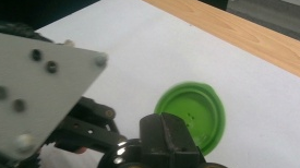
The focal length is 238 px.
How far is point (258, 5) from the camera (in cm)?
146.5
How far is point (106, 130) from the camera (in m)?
0.160
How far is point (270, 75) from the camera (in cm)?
29.2
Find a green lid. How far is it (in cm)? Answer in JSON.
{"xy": [193, 112], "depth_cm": 12.7}
